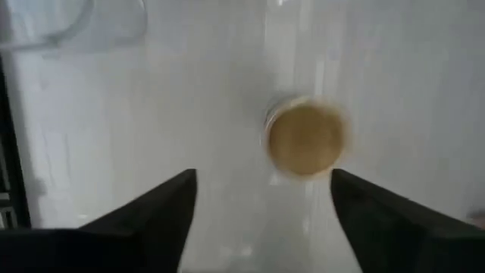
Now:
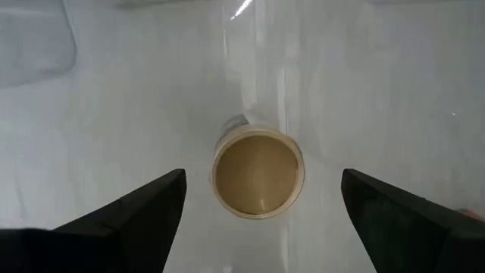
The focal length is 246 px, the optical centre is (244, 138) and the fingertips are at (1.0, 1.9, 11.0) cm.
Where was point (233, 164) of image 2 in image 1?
[283, 130]
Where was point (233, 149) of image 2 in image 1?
[284, 116]
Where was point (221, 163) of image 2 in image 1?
[273, 128]
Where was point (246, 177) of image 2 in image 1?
[293, 142]
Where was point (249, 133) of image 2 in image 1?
[301, 104]
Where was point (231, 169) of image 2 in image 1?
[281, 135]
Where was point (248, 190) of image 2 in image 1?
[293, 154]
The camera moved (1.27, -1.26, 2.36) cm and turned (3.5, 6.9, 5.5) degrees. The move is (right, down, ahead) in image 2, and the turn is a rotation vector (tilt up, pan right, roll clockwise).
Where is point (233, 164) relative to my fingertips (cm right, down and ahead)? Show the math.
In image 1: (283, 130)
Lens distortion: small
Corrected for the turn = (283, 130) rotated by (-3.5, -6.9, -5.5) degrees = (253, 143)
Disparity in y = 143 - 164 = -21 px
Pixels from centre = 143 - 138 = 5 px
Depth = (focal length × move down - pixels from centre × move ahead) / disparity = (246 × (-1.26) - 5 × 2.36) / (-21) = (-309.96 - 11.8) / (-21) = -321.76 / (-21) = 15.3 cm
Right of the camera = (x - centre x) × depth / focal length = (233 - 244) × 15.3 / 246 = -0.7 cm
Down from the camera = (y - centre y) × depth / focal length = (164 - 138) × 15.3 / 246 = 1.6 cm
Offset = (right, down, depth) - fingertips = (-0.7, 1.6, 15.3) - (1.0, 1.9, 11.0) = (-1.7, -0.3, 4.3) cm
If I closed now, would that point be between the fingertips? no
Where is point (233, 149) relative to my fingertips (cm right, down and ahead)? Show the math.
In image 1: (284, 116)
Lens distortion: small
Corrected for the turn = (284, 116) rotated by (-3.5, -6.9, -5.5) degrees = (252, 129)
Disparity in y = 129 - 149 = -20 px
Pixels from centre = 129 - 138 = -9 px
Depth = (focal length × move down - pixels from centre × move ahead) / disparity = (246 × (-1.26) - (-9) × 2.36) / (-20) = (-309.96 - (-21.24)) / (-20) = -288.72 / (-20) = 14.4 cm
Right of the camera = (x - centre x) × depth / focal length = (233 - 244) × 14.4 / 246 = -0.6 cm
Down from the camera = (y - centre y) × depth / focal length = (149 - 138) × 14.4 / 246 = 0.6 cm
Offset = (right, down, depth) - fingertips = (-0.6, 0.6, 14.4) - (1.0, 1.9, 11.0) = (-1.6, -1.3, 3.4) cm
If I closed now, would that point be between the fingertips? no
